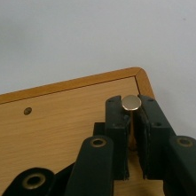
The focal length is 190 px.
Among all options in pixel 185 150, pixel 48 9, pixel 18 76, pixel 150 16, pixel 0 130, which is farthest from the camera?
pixel 48 9

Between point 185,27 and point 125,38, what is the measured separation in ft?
0.246

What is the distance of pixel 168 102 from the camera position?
16.3 centimetres

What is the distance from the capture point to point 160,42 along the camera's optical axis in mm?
211

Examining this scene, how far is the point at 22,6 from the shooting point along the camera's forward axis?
11.35 inches

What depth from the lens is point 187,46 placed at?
20.3 centimetres

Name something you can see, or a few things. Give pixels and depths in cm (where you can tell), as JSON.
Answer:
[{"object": "wooden board", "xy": [13, 128], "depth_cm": 12.5}, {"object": "small metal peg", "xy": [131, 102]}]

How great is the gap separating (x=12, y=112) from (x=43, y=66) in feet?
0.274

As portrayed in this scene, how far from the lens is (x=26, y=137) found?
11.7 centimetres

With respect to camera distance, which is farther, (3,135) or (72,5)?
(72,5)

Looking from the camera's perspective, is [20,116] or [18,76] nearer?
[20,116]

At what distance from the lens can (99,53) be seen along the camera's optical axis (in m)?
0.212

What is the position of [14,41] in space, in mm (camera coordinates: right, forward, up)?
(-100, 241, 68)

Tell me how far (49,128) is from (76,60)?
4.19 inches

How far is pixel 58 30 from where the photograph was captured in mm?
246

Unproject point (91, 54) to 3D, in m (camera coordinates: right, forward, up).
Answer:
(-0.006, 0.213, 0.047)

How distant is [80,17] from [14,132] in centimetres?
19.0

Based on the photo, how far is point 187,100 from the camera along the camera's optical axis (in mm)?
162
